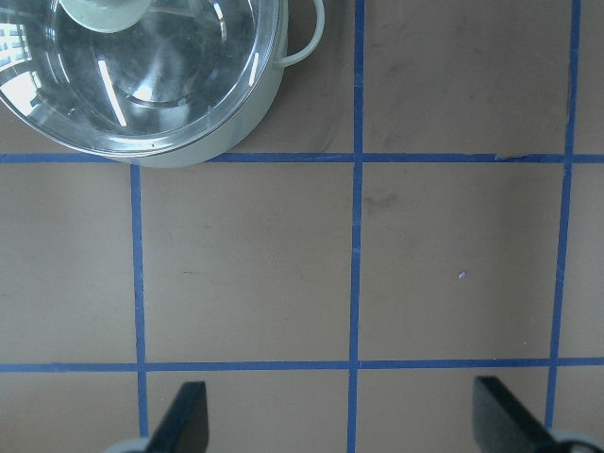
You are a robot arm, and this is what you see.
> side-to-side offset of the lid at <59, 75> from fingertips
8.8 inches to the left
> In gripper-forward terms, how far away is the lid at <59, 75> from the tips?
9.1 inches
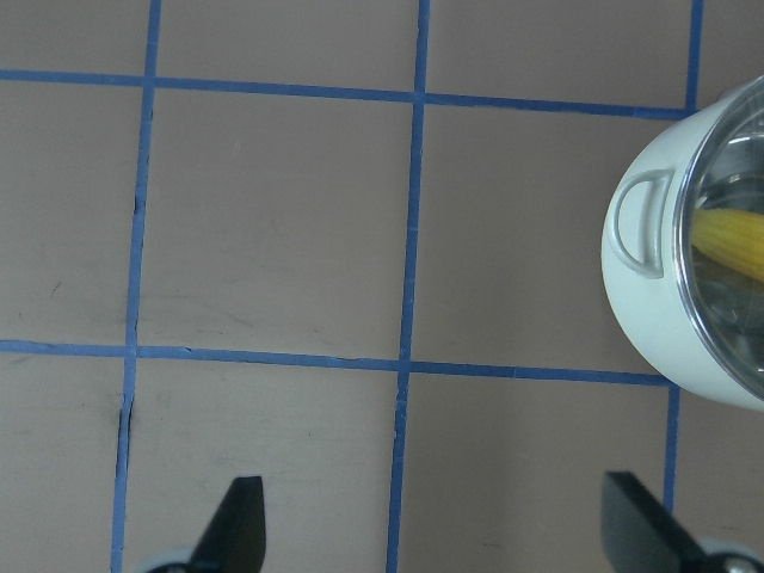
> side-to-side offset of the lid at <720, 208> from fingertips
10.0 inches to the right
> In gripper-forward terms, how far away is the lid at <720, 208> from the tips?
11.3 inches
